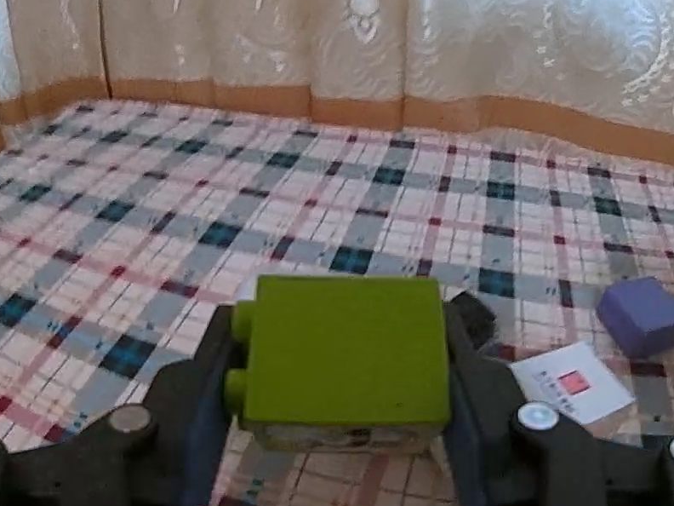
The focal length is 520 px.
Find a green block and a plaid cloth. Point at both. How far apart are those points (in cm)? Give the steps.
Green block: pixel (345, 368), depth ≈ 9.2 cm
Plaid cloth: pixel (29, 302), depth ≈ 25.1 cm
Gap in the image plane ≈ 17.5 cm
Depth gap = 25.1 − 9.2 = 15.9 cm
Straight-line distance = √(gap in the image plane² + depth gap²) = √(17.5² + 15.9²) = 23.6 cm
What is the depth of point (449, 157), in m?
0.417
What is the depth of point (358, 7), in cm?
41.0
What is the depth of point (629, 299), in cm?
23.6
